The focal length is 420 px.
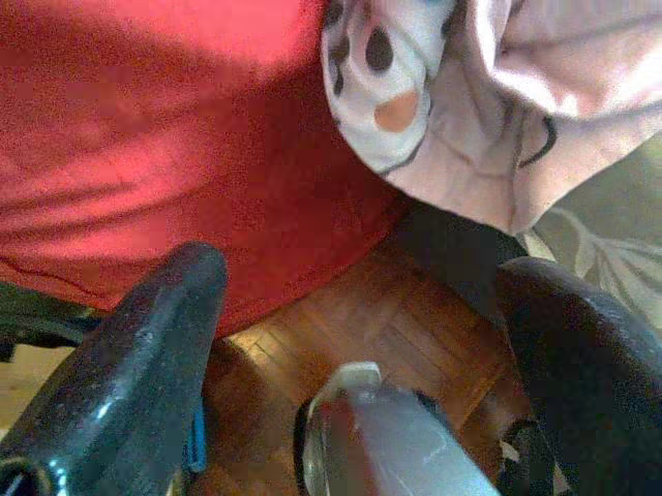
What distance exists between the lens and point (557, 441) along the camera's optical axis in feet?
0.251

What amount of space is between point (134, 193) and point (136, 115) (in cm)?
5.1

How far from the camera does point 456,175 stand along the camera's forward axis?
30.3 cm

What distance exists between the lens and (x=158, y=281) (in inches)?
2.92

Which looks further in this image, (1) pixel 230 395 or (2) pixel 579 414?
(1) pixel 230 395

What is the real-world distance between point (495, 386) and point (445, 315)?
0.126m

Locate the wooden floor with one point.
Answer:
(383, 321)

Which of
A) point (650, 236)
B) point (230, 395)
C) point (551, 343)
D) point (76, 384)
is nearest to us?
point (76, 384)

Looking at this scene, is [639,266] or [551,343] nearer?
[551,343]

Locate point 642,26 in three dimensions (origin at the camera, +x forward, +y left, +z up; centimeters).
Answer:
(19.1, -14.5, 10.4)

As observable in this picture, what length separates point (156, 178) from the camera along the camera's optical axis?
21.5cm

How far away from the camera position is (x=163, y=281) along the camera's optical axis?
0.074 meters

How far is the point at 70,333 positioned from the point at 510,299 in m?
0.380

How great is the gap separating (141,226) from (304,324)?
0.380 m

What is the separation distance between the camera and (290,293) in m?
0.504

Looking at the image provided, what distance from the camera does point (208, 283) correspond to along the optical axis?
85mm

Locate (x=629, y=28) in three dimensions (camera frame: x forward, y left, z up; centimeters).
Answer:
(19.2, -13.9, 10.3)

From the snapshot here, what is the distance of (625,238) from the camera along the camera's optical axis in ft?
0.986
